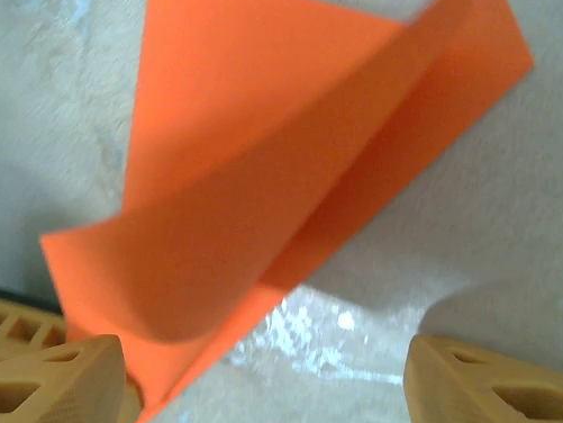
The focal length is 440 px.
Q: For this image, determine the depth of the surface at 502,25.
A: About 7.3 cm
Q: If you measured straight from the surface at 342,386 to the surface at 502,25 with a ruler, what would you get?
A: About 8.4 cm
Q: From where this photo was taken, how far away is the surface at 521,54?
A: About 7.3 cm
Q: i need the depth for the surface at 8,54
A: About 14.3 cm
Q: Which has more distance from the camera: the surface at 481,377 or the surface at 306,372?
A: The surface at 306,372
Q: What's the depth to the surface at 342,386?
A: About 10.9 cm
